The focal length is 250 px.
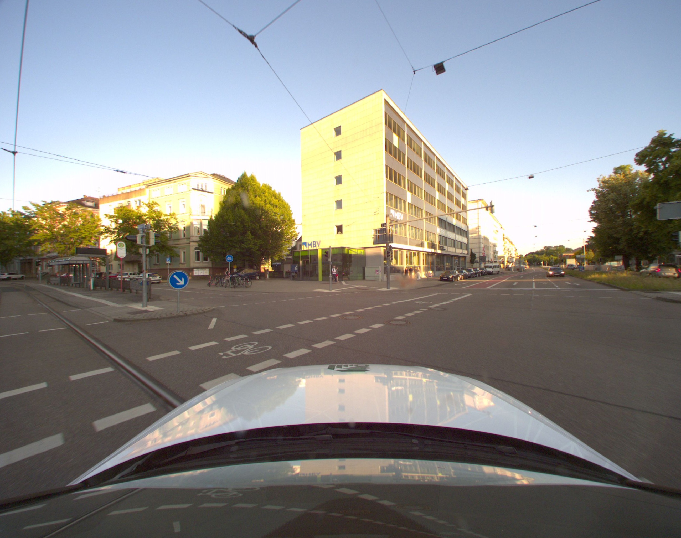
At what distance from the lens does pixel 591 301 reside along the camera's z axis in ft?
35.2

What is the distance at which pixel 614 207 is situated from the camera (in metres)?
44.8

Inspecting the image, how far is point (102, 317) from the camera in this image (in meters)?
8.86

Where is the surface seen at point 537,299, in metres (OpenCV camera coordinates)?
(9.03, 1.48, 11.95)

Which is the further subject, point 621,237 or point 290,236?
point 621,237

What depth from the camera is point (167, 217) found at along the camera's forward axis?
1628 inches

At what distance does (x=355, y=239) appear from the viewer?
32.7 meters

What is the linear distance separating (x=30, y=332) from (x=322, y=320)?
7.83 metres

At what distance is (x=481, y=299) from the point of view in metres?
12.5

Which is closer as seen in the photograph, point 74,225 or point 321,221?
point 321,221

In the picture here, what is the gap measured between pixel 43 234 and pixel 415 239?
197ft

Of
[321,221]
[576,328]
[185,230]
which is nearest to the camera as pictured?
[576,328]

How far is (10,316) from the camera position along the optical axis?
956 cm

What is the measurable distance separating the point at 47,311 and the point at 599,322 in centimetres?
1987

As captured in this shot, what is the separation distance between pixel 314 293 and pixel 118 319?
1127 cm

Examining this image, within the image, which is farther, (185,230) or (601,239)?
(601,239)

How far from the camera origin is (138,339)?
5849mm

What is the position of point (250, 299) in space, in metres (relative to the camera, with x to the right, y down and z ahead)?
(-5.30, 1.77, 14.25)

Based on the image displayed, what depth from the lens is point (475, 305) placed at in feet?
33.5

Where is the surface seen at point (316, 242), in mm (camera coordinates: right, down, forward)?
(-3564, -3010, 31423)

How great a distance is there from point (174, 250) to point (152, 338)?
130 ft

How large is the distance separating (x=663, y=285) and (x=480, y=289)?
965 centimetres

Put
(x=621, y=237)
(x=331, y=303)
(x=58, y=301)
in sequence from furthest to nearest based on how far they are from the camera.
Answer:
1. (x=621, y=237)
2. (x=58, y=301)
3. (x=331, y=303)
